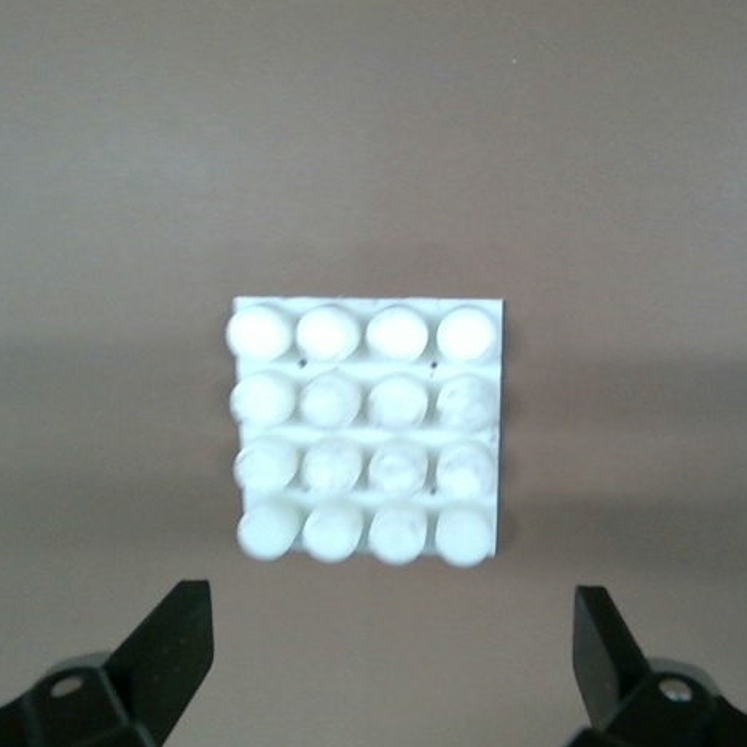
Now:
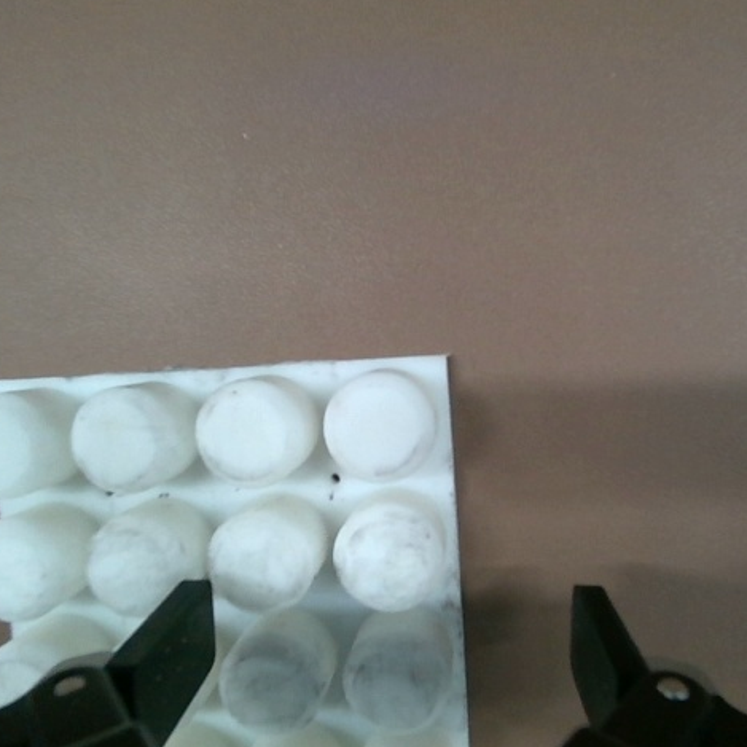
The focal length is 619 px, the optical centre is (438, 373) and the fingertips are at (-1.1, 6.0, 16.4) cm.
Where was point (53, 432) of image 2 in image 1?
[285, 328]
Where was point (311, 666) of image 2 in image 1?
[419, 463]
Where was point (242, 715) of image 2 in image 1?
[382, 486]
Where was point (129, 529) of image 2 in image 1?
[327, 383]
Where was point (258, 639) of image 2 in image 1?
[391, 447]
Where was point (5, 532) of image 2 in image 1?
[257, 382]
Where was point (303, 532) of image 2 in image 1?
[421, 392]
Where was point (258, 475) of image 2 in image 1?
[401, 359]
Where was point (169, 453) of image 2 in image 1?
[350, 344]
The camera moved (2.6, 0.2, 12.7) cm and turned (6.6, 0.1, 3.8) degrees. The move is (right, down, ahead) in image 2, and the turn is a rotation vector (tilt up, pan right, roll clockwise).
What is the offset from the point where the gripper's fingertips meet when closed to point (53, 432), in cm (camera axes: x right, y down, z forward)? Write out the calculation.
Same point in image 1: (285, 328)
Lens distortion: small
Without the rotation = (285, 328) rotated by (-6.6, -0.1, -3.8) degrees = (284, 410)
Shift in x = 284 − 53 = 231 px
Pixels from centre = 284 − 438 = -154 px
Depth = (focal length × move right − pixels from centre × move ahead) ÷ shift = (619 × 2.6 − (-154) × 12.7) ÷ 231 = (1609.4 − (-1955.8)) ÷ 231 = 3565.2 ÷ 231 = 15.4 cm
Right of the camera ≈ -9.7 cm
Down from the camera ≈ 1.5 cm
From the fingertips = (right, down, depth) − fingertips = (-9.7, 1.5, 15.4) − (-1.1, 6.0, 16.4) = (-8.6, -4.5, -1.0) cm
Would closing now pinch that exact spot? no
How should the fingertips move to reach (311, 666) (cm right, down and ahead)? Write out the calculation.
Same point in image 1: (419, 463)
Lens distortion: small
Without the rotation = (419, 463) rotated by (-6.6, -0.1, -3.8) degrees = (426, 538)
Shift in y = 538 − 666 = -128 px
Pixels from centre = 538 − 373 = 165 px
Depth = (focal length × move down − pixels from centre × move ahead) ÷ shift = (619 × 0.2 − 165 × 12.7) ÷ (-128) = (123.8 − 2095.5) ÷ (-128) = -1971.7 ÷ (-128) = 15.4 cm
Right of the camera = (x − centre x) × depth ÷ focal length = (311 − 438) × 15.4 ÷ 619 = -3.2 cm
Down from the camera = (y − centre y) × depth ÷ focal length = (666 − 373) × 15.4 ÷ 619 = 7.3 cm
From the fingertips = (right, down, depth) − fingertips = (-3.2, 7.3, 15.4) − (-1.1, 6.0, 16.4) = (-2.1, 1.3, -1.0) cm
Would closing now pinch that exact spot? maybe
